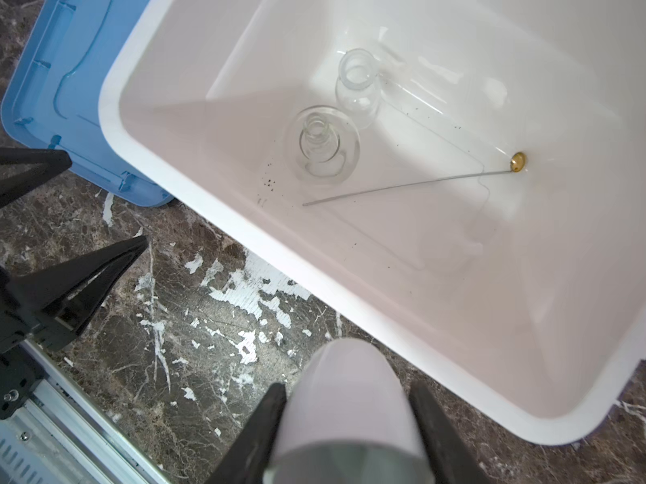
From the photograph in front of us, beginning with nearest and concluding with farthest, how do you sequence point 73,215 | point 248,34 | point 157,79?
point 157,79 → point 248,34 → point 73,215

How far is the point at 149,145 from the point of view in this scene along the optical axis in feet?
0.55

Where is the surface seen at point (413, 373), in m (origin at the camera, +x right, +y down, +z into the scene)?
(0.105, 0.142, 0.304)

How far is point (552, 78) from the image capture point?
8.11 inches

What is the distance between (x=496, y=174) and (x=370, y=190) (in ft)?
0.47

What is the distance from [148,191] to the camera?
0.35 m

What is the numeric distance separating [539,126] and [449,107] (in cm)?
9.2

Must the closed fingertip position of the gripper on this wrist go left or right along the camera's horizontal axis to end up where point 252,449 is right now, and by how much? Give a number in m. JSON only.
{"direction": "left", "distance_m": 0.023}

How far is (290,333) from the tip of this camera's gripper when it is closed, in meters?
0.24

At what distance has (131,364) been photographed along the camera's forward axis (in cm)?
35.2

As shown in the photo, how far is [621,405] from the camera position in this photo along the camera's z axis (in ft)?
0.89

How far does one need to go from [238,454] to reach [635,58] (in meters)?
0.29

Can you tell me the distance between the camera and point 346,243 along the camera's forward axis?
0.32 meters

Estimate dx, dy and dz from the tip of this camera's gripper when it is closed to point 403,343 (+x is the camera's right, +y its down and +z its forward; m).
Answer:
(0.037, 0.000, 0.047)

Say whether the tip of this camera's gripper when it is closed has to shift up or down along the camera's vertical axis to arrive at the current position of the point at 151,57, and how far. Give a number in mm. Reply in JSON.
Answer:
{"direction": "up", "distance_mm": 157}

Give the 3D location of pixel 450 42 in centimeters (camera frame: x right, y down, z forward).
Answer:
(11.5, -16.7, 23.4)

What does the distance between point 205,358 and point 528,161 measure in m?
0.43

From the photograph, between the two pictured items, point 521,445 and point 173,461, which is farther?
point 173,461

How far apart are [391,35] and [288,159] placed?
16.1 centimetres

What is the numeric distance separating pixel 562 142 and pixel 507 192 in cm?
6.4

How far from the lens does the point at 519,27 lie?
19.1 centimetres

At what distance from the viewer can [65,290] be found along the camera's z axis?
0.590 ft

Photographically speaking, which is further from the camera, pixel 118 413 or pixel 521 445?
pixel 118 413

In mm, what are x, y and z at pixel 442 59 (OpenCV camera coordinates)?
(117, -166, 256)

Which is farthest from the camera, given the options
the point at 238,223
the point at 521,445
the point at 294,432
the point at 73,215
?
the point at 73,215

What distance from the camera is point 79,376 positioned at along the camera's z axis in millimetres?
360

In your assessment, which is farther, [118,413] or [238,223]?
[118,413]
